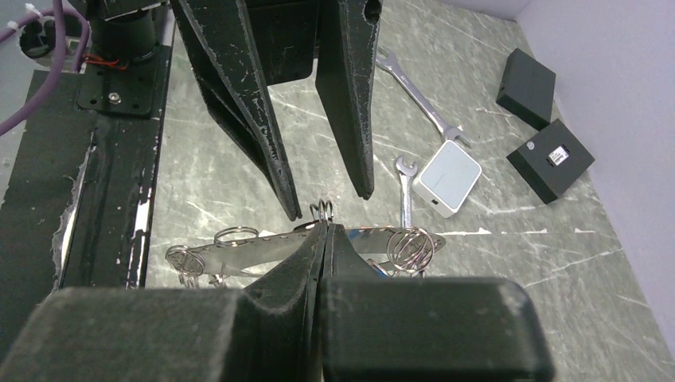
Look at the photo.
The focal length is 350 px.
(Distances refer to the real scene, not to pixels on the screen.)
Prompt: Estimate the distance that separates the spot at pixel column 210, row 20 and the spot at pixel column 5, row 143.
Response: ~355 mm

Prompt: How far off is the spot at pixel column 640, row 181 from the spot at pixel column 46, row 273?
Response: ~798 mm

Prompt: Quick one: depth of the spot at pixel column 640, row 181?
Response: ~562 mm

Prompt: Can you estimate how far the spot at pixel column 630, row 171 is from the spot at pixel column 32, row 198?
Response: ~818 mm

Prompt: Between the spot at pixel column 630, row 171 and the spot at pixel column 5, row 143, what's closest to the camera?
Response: the spot at pixel column 5, row 143

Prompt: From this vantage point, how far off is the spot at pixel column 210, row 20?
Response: ~117 mm

